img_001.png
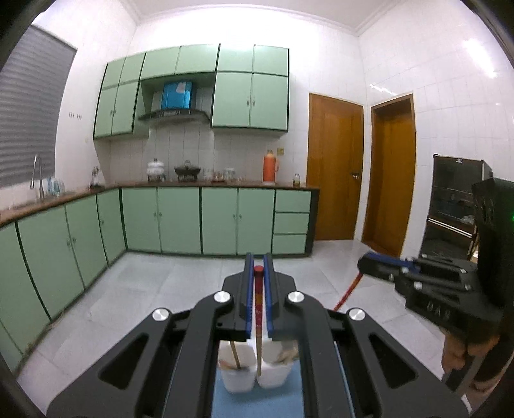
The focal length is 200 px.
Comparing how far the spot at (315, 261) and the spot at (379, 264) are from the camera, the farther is the spot at (315, 261).
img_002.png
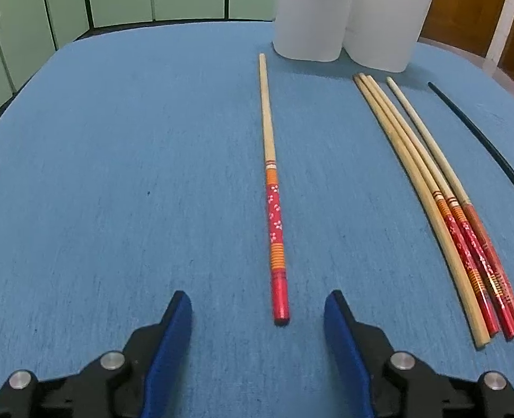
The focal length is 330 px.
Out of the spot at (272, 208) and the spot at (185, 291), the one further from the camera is the spot at (272, 208).
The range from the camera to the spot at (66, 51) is 0.3 m.
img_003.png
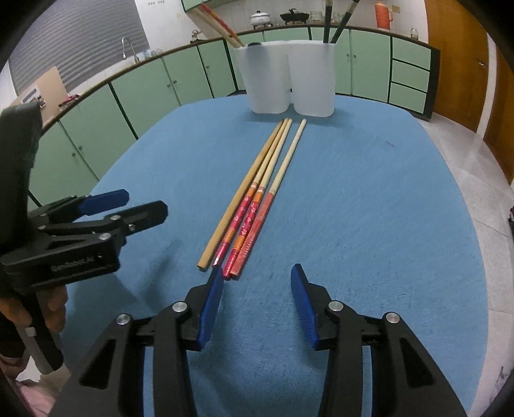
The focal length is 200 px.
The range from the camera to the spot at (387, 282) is 0.1 m.
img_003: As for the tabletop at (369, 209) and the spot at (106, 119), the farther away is the spot at (106, 119).
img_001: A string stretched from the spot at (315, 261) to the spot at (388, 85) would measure 2.5 m.
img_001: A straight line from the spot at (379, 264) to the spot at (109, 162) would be 3.1 m long.
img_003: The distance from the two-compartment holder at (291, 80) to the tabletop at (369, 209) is 0.2 m.
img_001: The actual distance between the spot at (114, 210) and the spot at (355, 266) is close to 2.7 m.
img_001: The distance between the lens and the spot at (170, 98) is 1.8 m.
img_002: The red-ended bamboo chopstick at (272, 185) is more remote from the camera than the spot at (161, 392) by 0.1 m.
